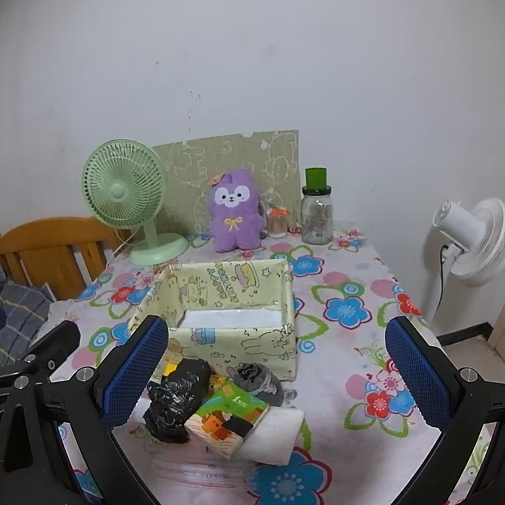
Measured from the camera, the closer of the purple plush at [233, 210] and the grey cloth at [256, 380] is the grey cloth.
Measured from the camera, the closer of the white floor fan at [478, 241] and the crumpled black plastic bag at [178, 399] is the crumpled black plastic bag.
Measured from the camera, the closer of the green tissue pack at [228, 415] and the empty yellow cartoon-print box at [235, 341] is the green tissue pack.
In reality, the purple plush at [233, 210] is 14 cm wide.
